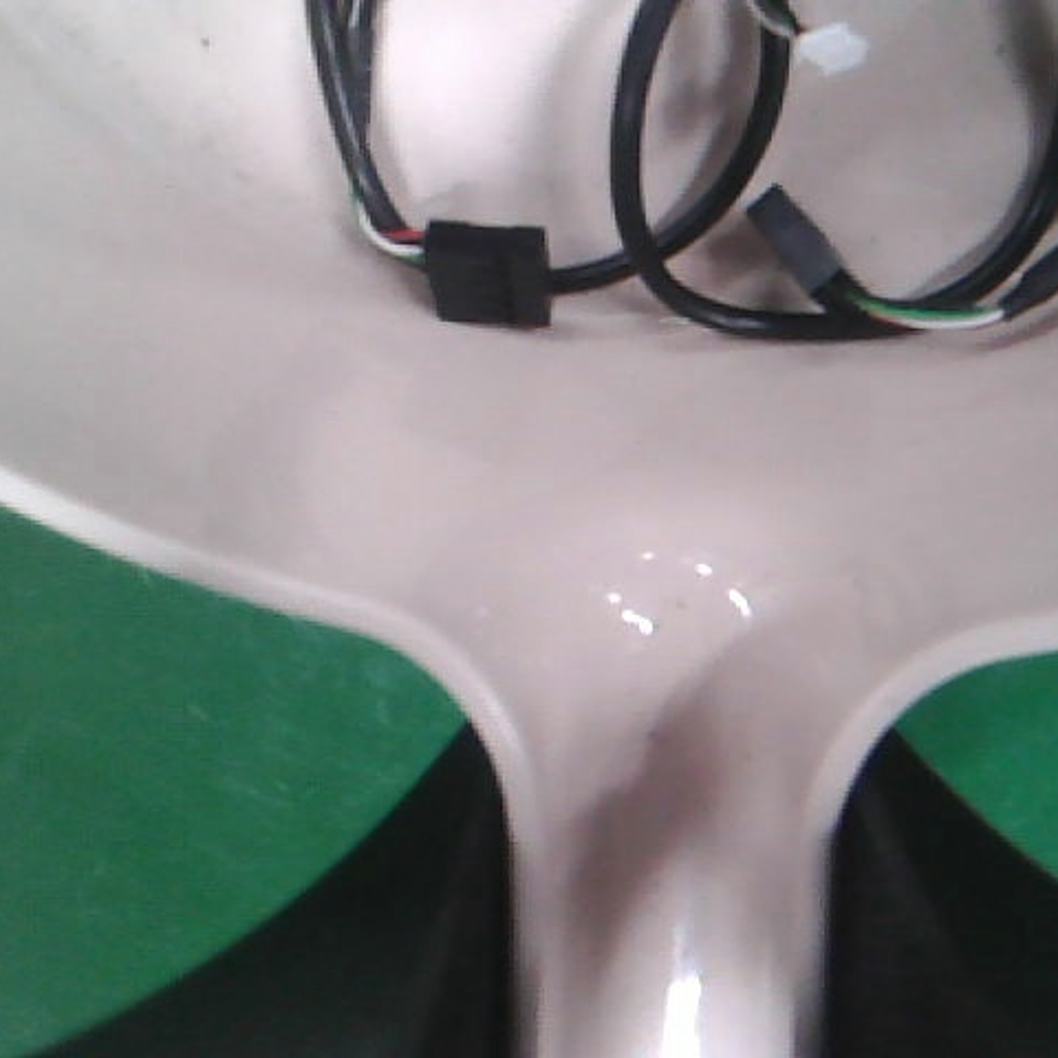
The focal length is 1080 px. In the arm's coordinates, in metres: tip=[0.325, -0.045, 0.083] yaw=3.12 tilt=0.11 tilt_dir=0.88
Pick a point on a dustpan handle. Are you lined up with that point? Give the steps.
Dustpan handle: pixel (662, 884)
Going straight down, the gripper lands at: (670, 752)
Error right in the image ≈ 0.001 m
Error up in the image ≈ 0.006 m (measured parallel to the ground, though from here the point appears below the landing spot)
Image right, in the arm's axes = (cos(yaw), sin(yaw)) = (cos(3.12), sin(3.12)) = (-1.000, 0.022)
Image up, in the arm's axes = (-sin(yaw), cos(yaw)) = (-0.022, -1.000)
Move = error right × image right + error up × image up = 0.001 × (-1.000, 0.022) + 0.006 × (-0.022, -1.000) = (-0.001, -0.006) m
New position = tip + move = (0.325, -0.045) + (-0.001, -0.006) = (0.324, -0.051) m
Distance to move = √((-0.001)² + (-0.006)²) = 0.006 m
Lined up (within 0.02 m)? 0.006 < 0.02, so yes
